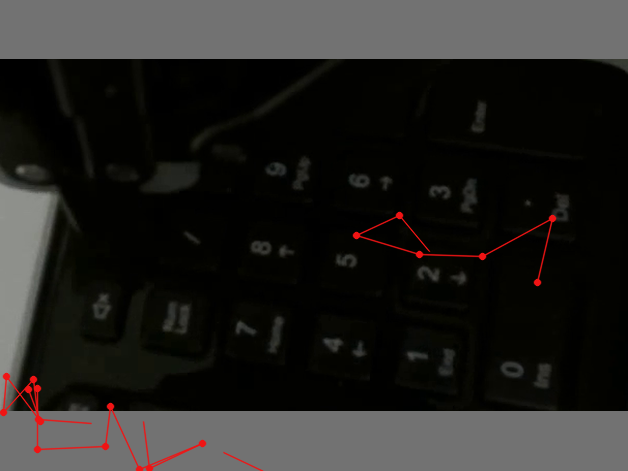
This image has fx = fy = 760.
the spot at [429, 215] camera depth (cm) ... 17.6
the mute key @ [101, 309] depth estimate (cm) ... 17.3
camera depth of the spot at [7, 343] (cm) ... 19.9
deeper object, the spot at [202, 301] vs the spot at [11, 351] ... spot at [11, 351]
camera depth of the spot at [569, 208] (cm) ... 17.6
